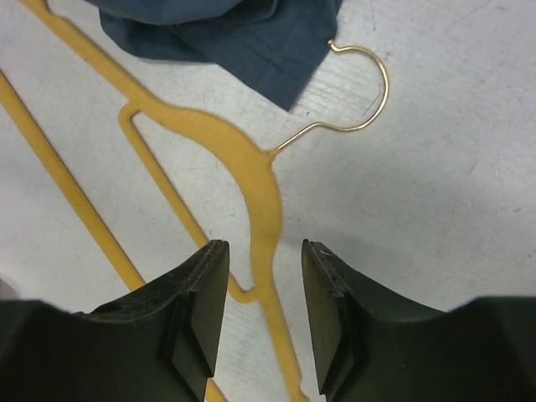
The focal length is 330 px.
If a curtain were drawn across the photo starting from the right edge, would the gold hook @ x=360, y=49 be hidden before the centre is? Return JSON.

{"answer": "yes"}

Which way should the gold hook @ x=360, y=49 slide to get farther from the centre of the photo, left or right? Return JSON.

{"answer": "right"}

